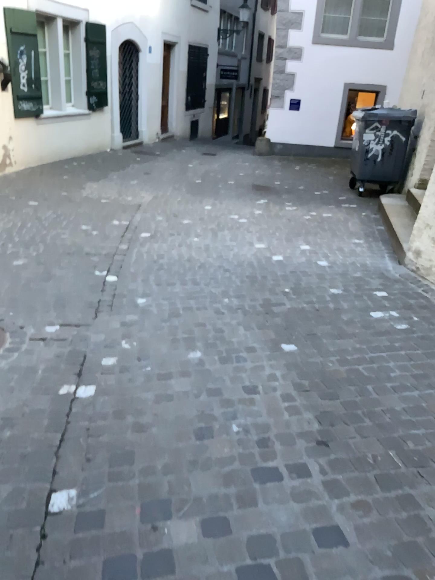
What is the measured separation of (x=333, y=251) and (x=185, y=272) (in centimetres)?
162

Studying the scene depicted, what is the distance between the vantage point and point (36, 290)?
3811 millimetres

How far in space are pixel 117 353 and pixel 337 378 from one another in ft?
4.17

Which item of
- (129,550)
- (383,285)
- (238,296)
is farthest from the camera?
(383,285)

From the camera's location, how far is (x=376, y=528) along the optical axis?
1.61 meters

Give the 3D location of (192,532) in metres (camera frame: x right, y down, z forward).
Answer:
(-0.08, 0.82, 1.60)

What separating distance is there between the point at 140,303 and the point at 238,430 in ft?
5.59

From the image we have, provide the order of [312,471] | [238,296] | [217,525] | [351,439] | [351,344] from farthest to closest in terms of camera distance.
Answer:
1. [238,296]
2. [351,344]
3. [351,439]
4. [312,471]
5. [217,525]

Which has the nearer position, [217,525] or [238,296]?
[217,525]

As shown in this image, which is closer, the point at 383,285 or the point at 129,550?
the point at 129,550

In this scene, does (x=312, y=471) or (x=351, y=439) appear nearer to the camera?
(x=312, y=471)

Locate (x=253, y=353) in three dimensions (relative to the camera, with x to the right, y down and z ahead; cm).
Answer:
(22, 41, 287)

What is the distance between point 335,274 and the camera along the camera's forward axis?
4285 millimetres

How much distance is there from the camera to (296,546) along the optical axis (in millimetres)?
1548

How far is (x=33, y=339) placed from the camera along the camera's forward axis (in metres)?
3.00

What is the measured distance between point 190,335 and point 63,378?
86 cm

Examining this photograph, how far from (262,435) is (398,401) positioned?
730 millimetres

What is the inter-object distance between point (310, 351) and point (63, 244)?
3104 mm

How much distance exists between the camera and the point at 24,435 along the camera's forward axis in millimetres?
2090

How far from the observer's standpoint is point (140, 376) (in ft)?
8.60

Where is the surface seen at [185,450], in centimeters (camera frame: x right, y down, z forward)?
(-13, 70, 201)

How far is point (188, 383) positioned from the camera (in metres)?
2.55

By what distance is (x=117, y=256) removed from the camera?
4.72 metres
